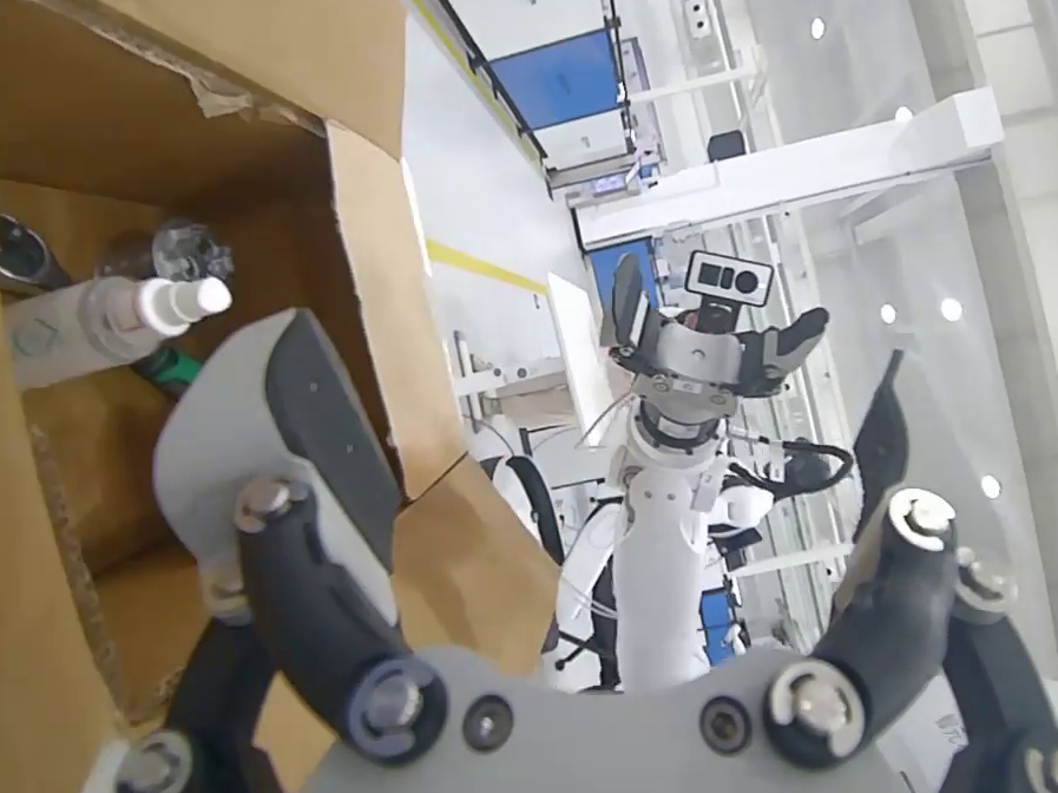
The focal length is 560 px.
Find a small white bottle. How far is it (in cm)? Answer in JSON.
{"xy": [98, 325], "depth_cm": 23.2}
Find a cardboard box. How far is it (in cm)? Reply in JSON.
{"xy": [145, 21], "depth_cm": 20.3}
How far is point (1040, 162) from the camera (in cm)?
391.3
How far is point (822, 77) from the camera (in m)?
5.74
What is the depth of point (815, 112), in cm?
581.2
